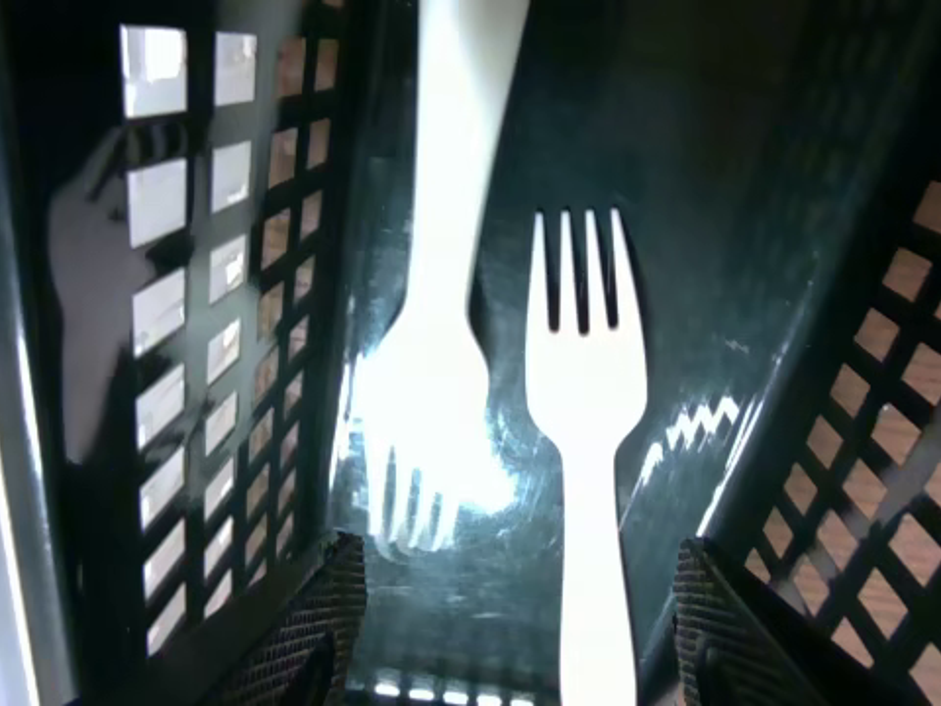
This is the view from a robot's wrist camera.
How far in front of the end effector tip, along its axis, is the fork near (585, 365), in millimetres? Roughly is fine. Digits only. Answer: 57
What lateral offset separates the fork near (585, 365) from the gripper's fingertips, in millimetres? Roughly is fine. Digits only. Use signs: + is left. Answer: -15
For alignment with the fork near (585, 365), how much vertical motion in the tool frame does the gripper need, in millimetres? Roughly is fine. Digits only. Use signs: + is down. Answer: -8
